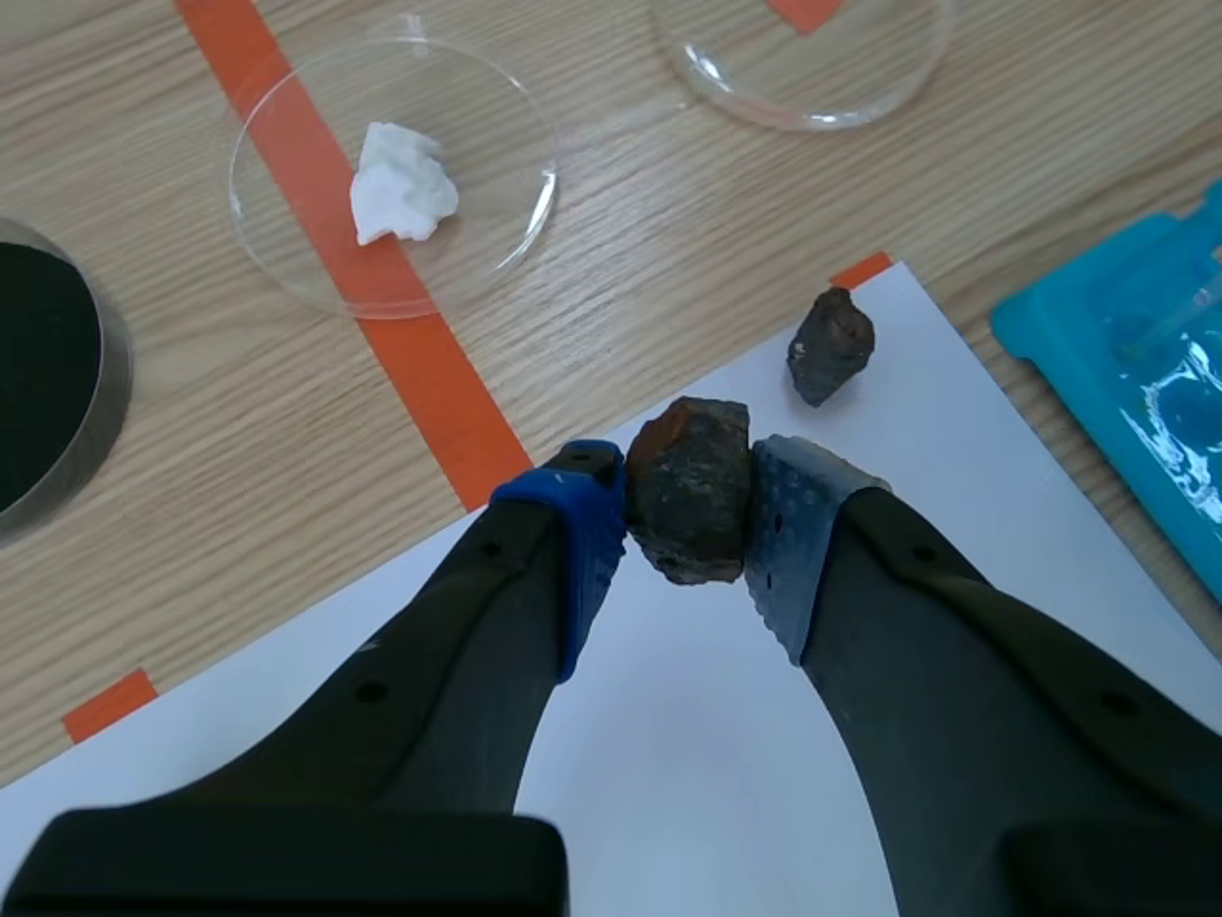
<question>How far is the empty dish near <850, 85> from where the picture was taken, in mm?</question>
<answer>224 millimetres</answer>
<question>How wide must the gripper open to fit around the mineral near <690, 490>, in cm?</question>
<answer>2.0 centimetres</answer>
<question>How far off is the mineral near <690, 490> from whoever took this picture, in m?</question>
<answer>0.117 metres</answer>
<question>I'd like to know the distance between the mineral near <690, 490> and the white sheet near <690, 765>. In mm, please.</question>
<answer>85 millimetres</answer>
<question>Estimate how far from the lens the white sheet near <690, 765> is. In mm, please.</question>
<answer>172 millimetres</answer>
